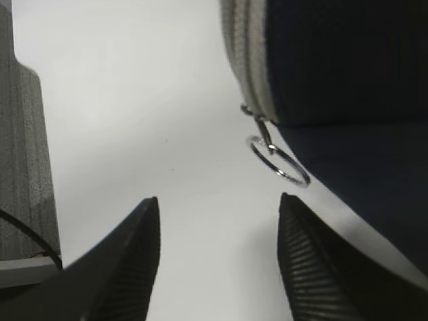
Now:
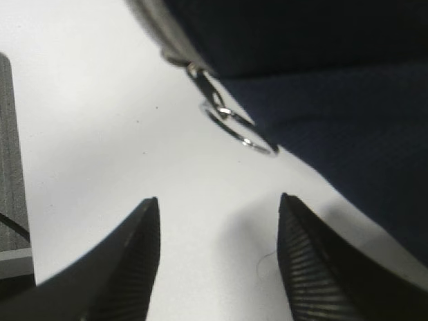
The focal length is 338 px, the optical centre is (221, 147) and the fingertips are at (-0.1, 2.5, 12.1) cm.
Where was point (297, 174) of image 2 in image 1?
[324, 203]
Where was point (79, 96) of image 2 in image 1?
[108, 116]
